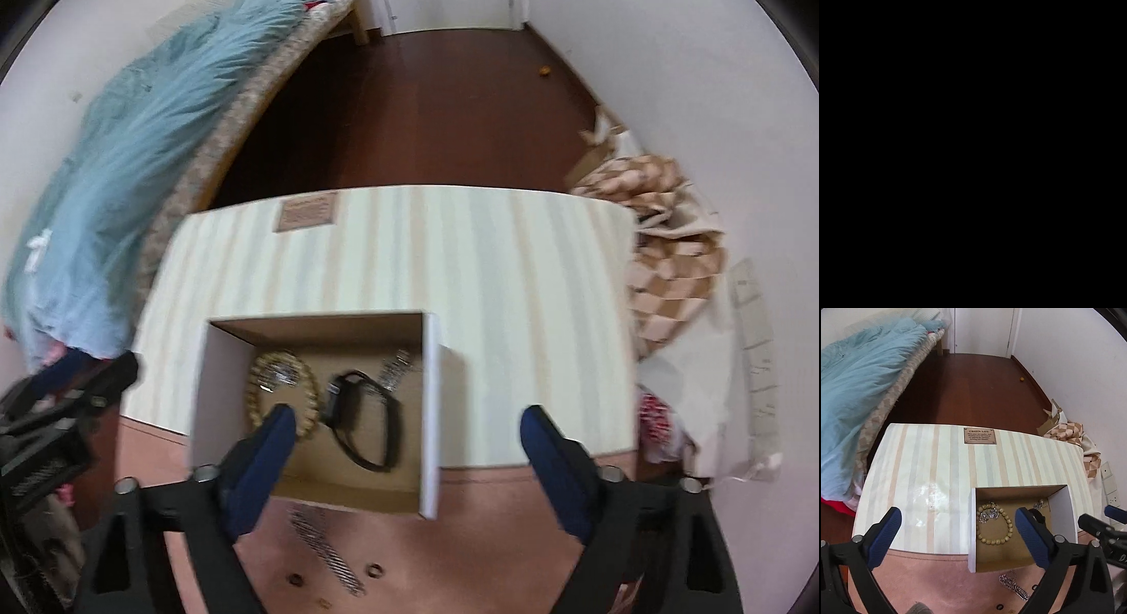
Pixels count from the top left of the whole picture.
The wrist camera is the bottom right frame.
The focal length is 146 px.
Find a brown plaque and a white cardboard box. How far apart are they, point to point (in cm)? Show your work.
Brown plaque: at (979, 436), depth ≈ 33.5 cm
White cardboard box: at (972, 526), depth ≈ 17.6 cm
Gap across the image ≈ 15.2 cm
Depth gap = 33.5 - 17.6 = 15.9 cm
Straight-line distance = √(gap across the image² + depth gap²) = √(15.2² + 15.9²) = 22.0 cm
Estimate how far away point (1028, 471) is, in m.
0.294
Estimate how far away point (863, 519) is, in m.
0.236
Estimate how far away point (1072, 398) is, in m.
0.736
